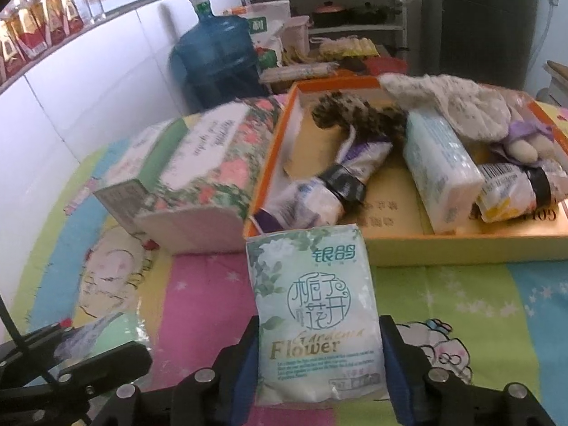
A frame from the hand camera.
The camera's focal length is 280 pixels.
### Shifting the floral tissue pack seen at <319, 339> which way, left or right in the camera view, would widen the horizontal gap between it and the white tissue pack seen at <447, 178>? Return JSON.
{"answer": "left"}

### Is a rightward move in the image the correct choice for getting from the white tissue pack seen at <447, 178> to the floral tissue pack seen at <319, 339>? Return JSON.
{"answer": "no"}

